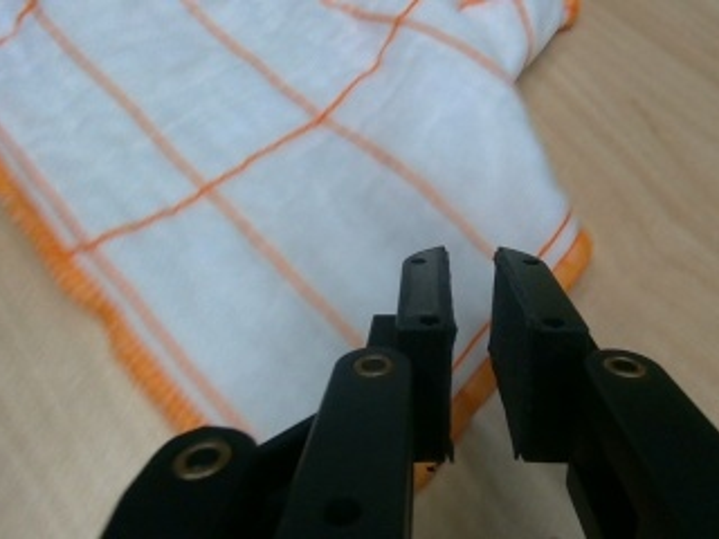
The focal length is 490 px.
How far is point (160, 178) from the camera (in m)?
0.15
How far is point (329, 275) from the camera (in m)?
0.14
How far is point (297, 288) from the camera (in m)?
0.14
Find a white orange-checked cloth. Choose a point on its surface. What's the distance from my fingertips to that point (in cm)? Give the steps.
Where the fingertips would meet: at (460, 297), depth ≈ 11.2 cm
White orange-checked cloth: at (232, 149), depth ≈ 15.7 cm
Forward = object depth − fingertip depth = 15.7 − 11.2 = 4.5 cm
Right of the fingertips ≈ -7.0 cm
Down from the fingertips ≈ -4.5 cm
Total distance = √(forward² + right² + down²) = √(4.5² + (-7.0)² + (-4.5)²) = 9.5 cm
